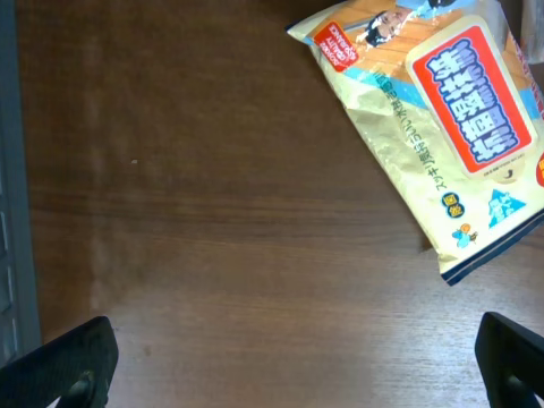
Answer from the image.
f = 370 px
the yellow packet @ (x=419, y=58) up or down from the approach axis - up
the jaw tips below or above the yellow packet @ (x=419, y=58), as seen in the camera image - below
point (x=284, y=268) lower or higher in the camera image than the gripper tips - higher
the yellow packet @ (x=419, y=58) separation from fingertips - 201 mm
